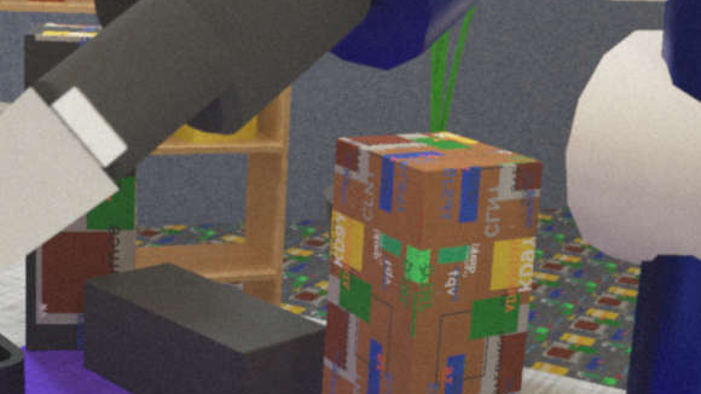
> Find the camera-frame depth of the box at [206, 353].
approximately 62 cm
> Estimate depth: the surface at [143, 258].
approximately 172 cm
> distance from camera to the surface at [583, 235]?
approximately 48 cm
